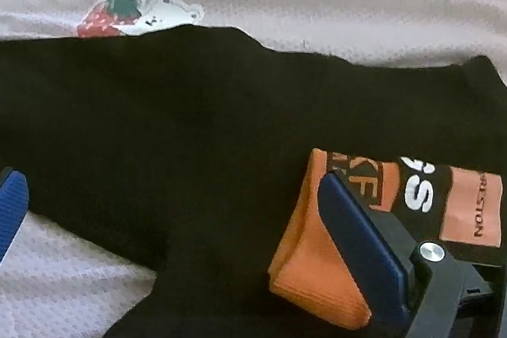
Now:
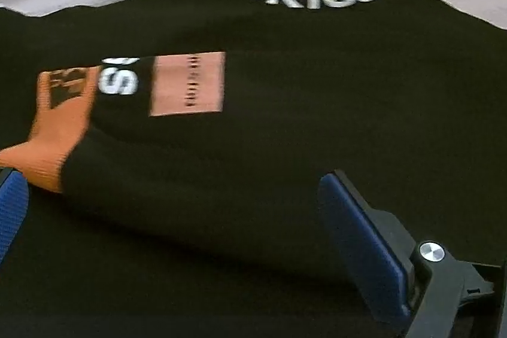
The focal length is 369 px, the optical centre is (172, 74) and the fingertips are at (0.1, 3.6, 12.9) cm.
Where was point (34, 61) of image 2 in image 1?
[283, 122]
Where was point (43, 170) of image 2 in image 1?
[343, 306]
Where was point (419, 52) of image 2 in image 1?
out of view
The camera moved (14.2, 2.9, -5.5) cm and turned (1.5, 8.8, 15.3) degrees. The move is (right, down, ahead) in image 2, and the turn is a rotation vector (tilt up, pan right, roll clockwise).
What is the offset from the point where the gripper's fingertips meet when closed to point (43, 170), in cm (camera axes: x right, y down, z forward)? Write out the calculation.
Match in image 1: (343, 306)
Lens distortion: too large to triangulate
Depth ≈ 18.1 cm
Right of the camera ≈ -6.8 cm
Down from the camera ≈ 5.1 cm
Offset = (right, down, depth) - fingertips = (-6.8, 5.1, 18.1) - (0.1, 3.6, 12.9) = (-6.9, 1.5, 5.2) cm
Is that point where the fingertips would close? no
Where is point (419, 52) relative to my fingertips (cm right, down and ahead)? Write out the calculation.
Match in image 1: out of view, so can't triangulate
Depth ≈ 18.8 cm
Right of the camera ≈ 15.1 cm
Down from the camera ≈ -1.3 cm
Offset = (right, down, depth) - fingertips = (15.1, -1.3, 18.8) - (0.1, 3.6, 12.9) = (15.0, -4.9, 5.9) cm
Is that point where the fingertips would close? no
